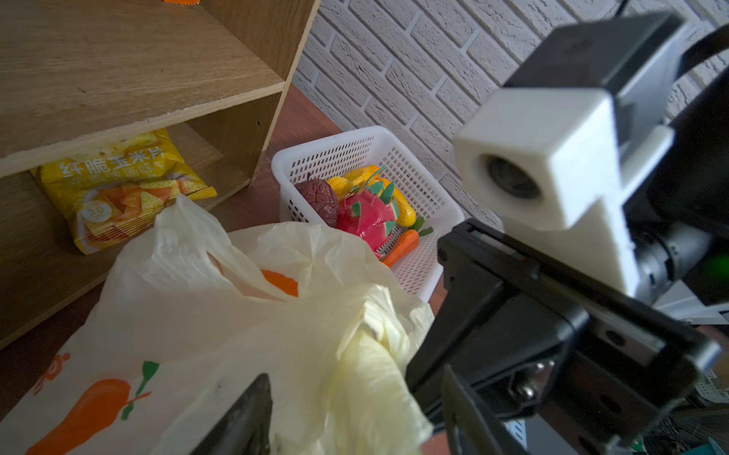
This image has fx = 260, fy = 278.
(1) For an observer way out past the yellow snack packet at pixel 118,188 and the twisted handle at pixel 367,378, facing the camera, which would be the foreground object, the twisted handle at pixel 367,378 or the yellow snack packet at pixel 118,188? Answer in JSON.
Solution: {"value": "the yellow snack packet"}
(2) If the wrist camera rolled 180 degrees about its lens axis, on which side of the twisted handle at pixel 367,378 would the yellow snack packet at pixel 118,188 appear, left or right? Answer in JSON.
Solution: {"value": "right"}
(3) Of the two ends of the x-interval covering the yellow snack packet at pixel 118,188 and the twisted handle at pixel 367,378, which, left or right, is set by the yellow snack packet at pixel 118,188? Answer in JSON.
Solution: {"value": "left"}
